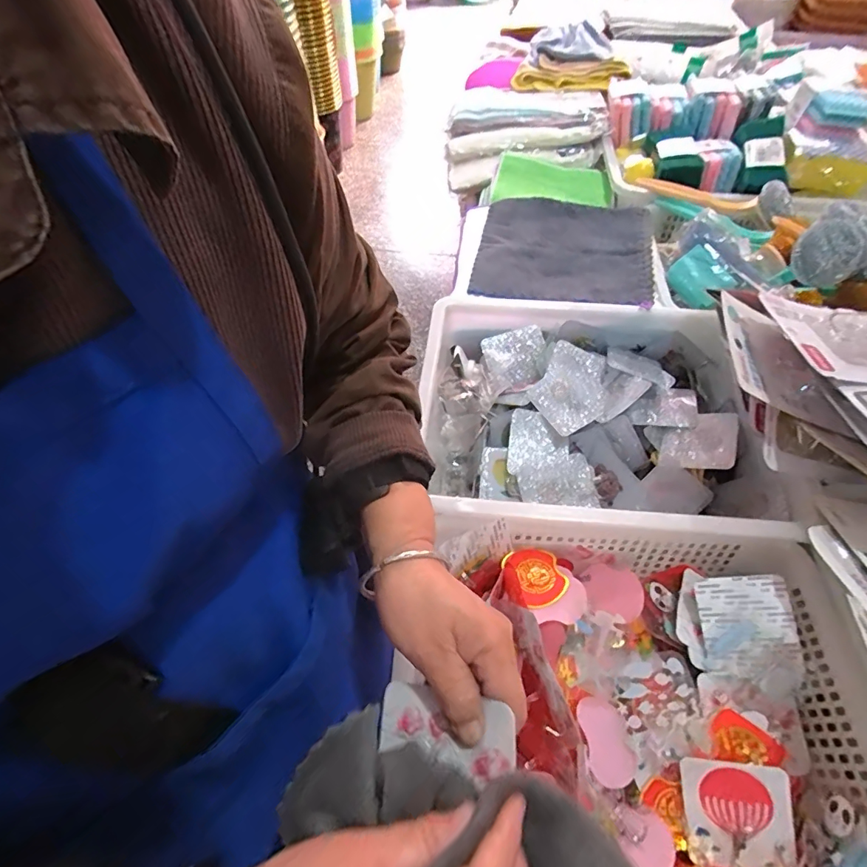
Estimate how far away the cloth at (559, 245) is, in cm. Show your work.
Edge pixels: (477, 250), (651, 259)
Physical span ≈ 27.0 cm
Apparent span = √((651 - 477)² + (259 - 250)²) = 174 px
Focal length ≈ 460 px
Depth = focal length · physical span / apparent span = 460 · 27.0 / 174 = 71.4 cm
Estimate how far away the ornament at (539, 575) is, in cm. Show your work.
Edge pixels: (501, 579), (569, 579)
Physical span ≈ 6.6 cm
Apparent span = 569 - 501 = 68 px
Depth = focal length · physical span / apparent span = 460 · 6.6 / 68 = 44.6 cm
